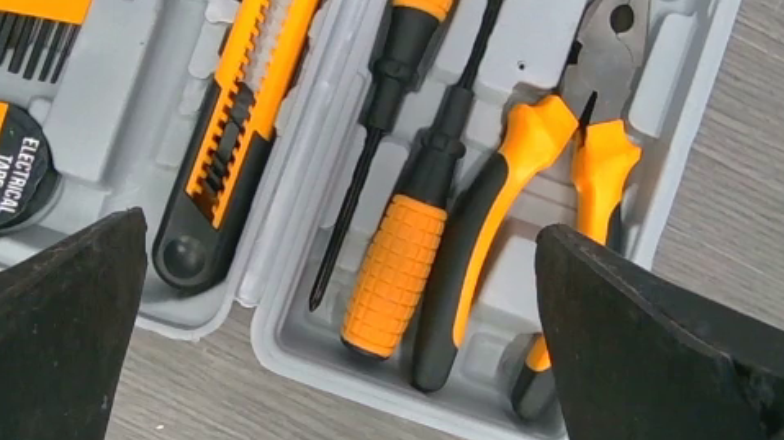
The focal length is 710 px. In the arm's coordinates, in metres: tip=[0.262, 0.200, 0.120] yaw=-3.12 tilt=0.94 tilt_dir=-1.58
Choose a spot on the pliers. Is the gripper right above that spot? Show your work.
Pliers: at (580, 113)
Going straight down, the gripper lands at: (330, 220)
Error right in the image ≈ 0.085 m
Error up in the image ≈ 0.036 m
Image right, in the arm's axes = (cos(yaw), sin(yaw)) = (cos(-3.12), sin(-3.12)) = (-1.000, -0.022)
Image up, in the arm's axes = (-sin(yaw), cos(yaw)) = (0.022, -1.000)
Move = error right · image right + error up · image up = 0.085 · (-1.000, -0.022) + 0.036 · (0.022, -1.000) = (-0.084, -0.038) m
Target = tip + move = (0.262, 0.200) + (-0.084, -0.038) = (0.178, 0.162) m
Length of the move = √((-0.084)² + (-0.038)²) = 0.092 m
Lined up (within 0.02 m)? 0.092 ≥ 0.02, so no
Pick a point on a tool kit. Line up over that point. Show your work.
Tool kit: at (344, 40)
Going straight down, the gripper lands at: (330, 220)
Error right in the image ≈ 0.004 m
Error up in the image ≈ 0.060 m
Image right, in the arm's axes = (cos(yaw), sin(yaw)) = (cos(-3.12), sin(-3.12)) = (-1.000, -0.022)
Image up, in the arm's axes = (-sin(yaw), cos(yaw)) = (0.022, -1.000)
Move = error right · image right + error up · image up = 0.004 · (-1.000, -0.022) + 0.060 · (0.022, -1.000) = (-0.003, -0.060) m
Target = tip + move = (0.262, 0.200) + (-0.003, -0.060) = (0.259, 0.140) m
Length of the move = √((-0.003)² + (-0.060)²) = 0.060 m
Lined up to begin with (within 0.02 m)? 0.060 ≥ 0.02, so no
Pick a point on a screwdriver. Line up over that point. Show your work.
Screwdriver: at (401, 251)
Going straight down, the gripper lands at: (330, 220)
Error right in the image ≈ 0.024 m
Error up in the image ≈ -0.011 m
Image right, in the arm's axes = (cos(yaw), sin(yaw)) = (cos(-3.12), sin(-3.12)) = (-1.000, -0.022)
Image up, in the arm's axes = (-sin(yaw), cos(yaw)) = (0.022, -1.000)
Move = error right · image right + error up · image up = 0.024 · (-1.000, -0.022) + (-0.011) · (0.022, -1.000) = (-0.024, 0.010) m
Target = tip + move = (0.262, 0.200) + (-0.024, 0.010) = (0.238, 0.210) m
Length of the move = √((-0.024)² + 0.010²) = 0.026 m
Lined up to begin with (within 0.02 m)? 0.026 ≥ 0.02, so no
